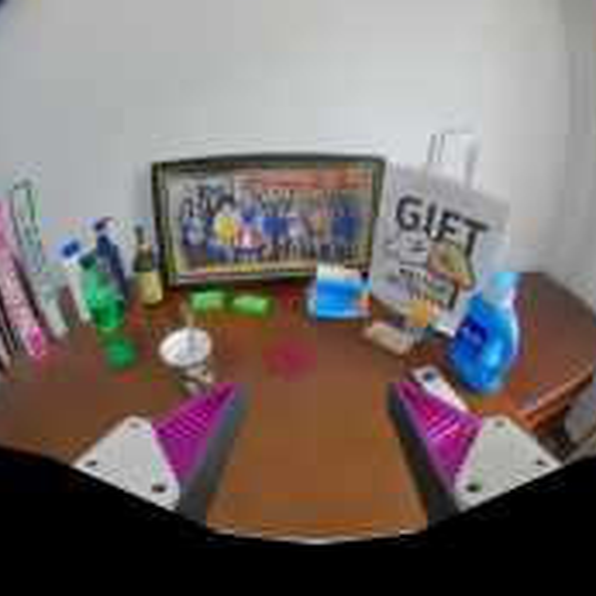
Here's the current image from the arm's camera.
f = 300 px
Which is nearer to the camera, would you say: the dark bottle at (149, 266) or the brown wooden table at (311, 404)?
Should be the brown wooden table.
Depth estimate for pixel (380, 177), please. (Unit: mm) A rough figure will do.
Around 744mm.
does the blue box at (339, 294) sit closer to the lens than pixel (280, 432) does
Reply YES or NO.
NO
Does the camera see the paper cup at (187, 342) from a shorter distance than the handle at (508, 342)? Reply YES or NO.
NO
